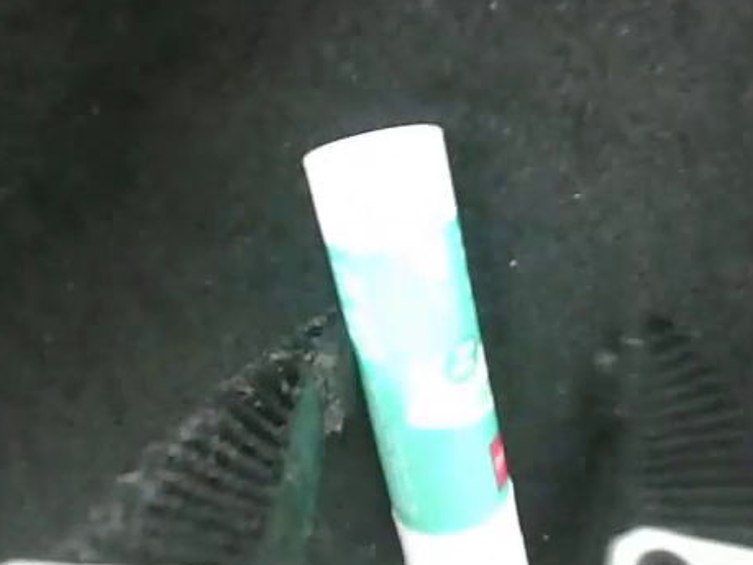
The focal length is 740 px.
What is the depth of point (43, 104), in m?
0.117
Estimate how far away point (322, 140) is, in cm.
12.2
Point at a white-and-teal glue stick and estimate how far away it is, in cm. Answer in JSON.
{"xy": [383, 188], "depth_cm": 11.1}
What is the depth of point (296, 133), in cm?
12.1
